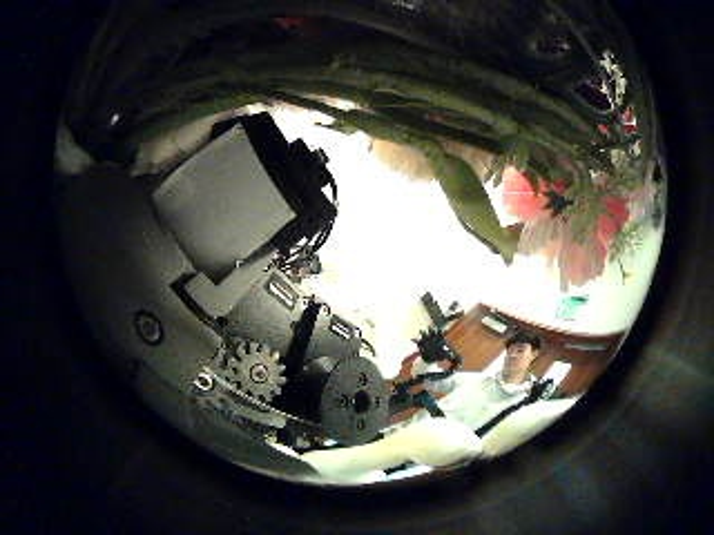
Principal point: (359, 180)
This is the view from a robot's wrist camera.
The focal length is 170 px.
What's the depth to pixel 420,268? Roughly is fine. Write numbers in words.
Four feet.
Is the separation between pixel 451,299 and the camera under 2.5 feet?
No.
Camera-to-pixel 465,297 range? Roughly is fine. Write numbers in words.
Four feet.
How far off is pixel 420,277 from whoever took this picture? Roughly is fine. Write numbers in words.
Four feet.
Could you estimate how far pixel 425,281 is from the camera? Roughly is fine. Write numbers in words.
Four feet.
